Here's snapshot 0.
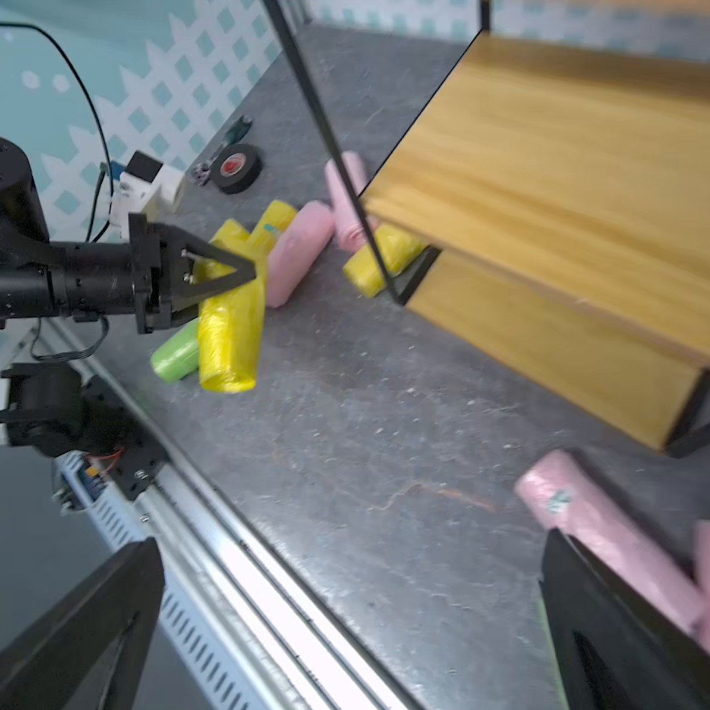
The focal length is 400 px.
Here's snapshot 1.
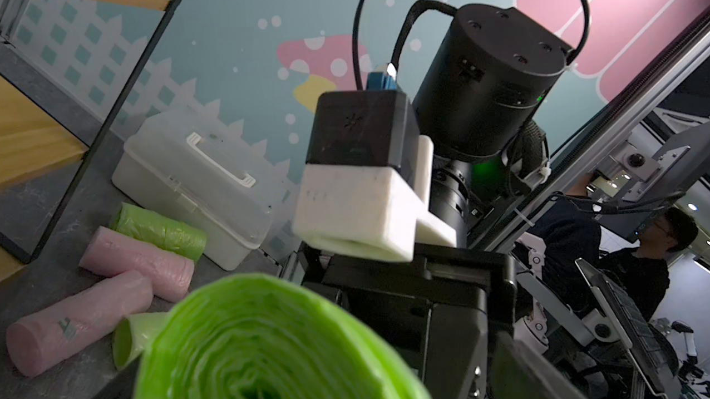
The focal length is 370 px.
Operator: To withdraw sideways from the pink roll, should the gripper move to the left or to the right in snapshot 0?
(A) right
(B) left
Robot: (B) left
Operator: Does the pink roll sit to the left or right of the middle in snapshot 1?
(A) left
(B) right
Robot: (A) left
